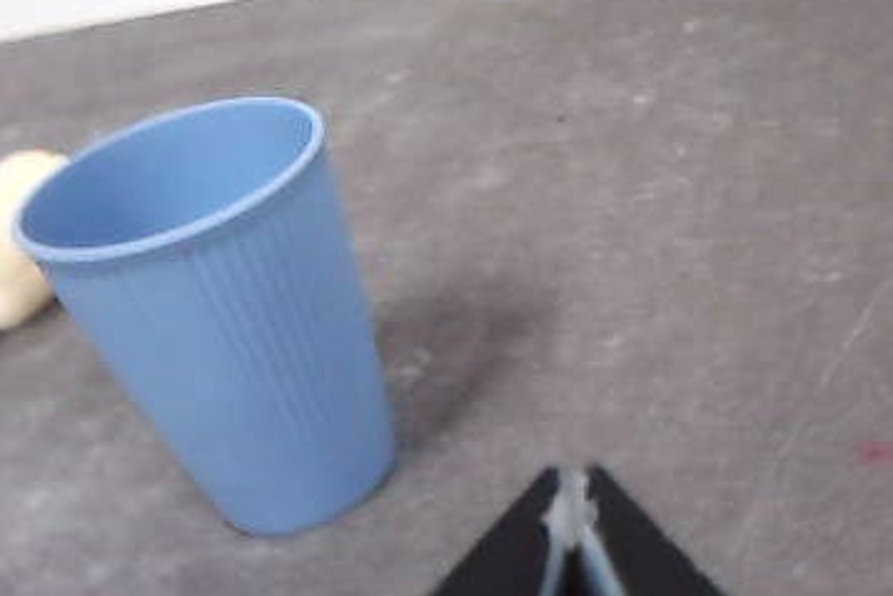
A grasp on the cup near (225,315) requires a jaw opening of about 0.069 meters.
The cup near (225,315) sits 0.276 meters from the camera.
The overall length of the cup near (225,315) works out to 0.124 meters.
